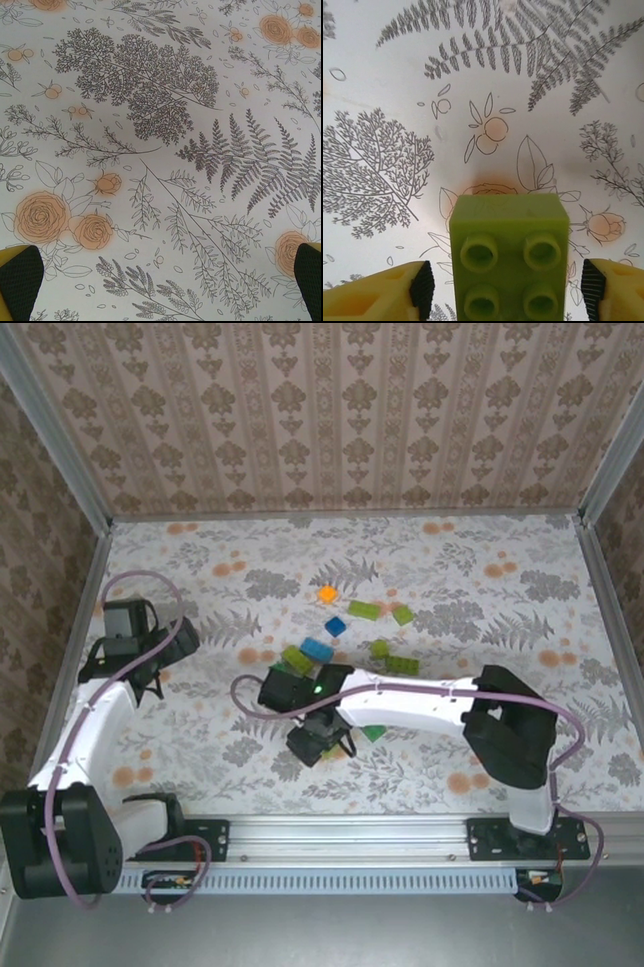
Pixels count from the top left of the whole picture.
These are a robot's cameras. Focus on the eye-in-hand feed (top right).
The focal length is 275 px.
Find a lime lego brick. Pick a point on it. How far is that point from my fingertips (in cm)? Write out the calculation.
Where the fingertips would meet: pixel (508, 272), depth ≈ 9.3 cm
Lime lego brick: pixel (510, 260), depth ≈ 7.8 cm
Forward = object depth - fingertip depth = 7.8 - 9.3 = -1.5 cm
Right of the fingertips ≈ 0.0 cm
Down from the fingertips ≈ -0.9 cm
Straight-line distance = √(forward² + right² + down²) = √((-1.5)² + 0.0² + (-0.9)²) = 1.7 cm
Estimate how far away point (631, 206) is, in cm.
13.3
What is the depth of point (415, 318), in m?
0.081
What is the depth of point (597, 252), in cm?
14.0
